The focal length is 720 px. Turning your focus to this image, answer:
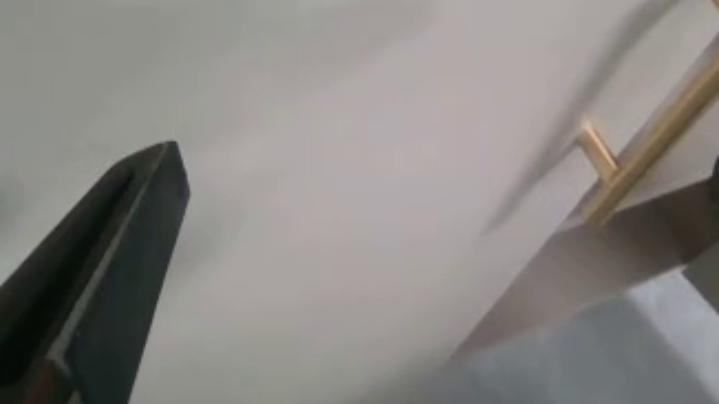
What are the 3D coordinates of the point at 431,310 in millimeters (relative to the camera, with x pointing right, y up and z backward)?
(46, -68, -453)

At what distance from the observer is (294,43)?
0.172 m

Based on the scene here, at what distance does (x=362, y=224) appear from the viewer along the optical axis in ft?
0.938

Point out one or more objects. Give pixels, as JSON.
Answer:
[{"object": "brass handle", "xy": [702, 87]}]

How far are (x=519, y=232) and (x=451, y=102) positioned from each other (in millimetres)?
180

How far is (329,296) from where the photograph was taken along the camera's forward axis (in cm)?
34.7

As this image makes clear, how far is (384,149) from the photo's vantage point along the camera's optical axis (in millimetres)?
239

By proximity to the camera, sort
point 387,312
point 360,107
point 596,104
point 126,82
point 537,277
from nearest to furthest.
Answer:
point 126,82
point 360,107
point 596,104
point 387,312
point 537,277

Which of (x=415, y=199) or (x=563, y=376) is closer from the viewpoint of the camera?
(x=415, y=199)

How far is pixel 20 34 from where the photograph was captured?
13.6cm

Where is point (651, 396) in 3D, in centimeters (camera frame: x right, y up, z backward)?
(36.7, -24.4, -87.9)

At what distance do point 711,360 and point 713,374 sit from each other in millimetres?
18

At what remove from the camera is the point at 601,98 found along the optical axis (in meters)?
0.281

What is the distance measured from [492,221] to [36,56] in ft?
0.830

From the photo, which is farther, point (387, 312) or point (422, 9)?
point (387, 312)

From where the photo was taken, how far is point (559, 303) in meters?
0.785

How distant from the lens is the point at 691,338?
3.045ft

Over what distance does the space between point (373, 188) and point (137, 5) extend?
13.5 cm
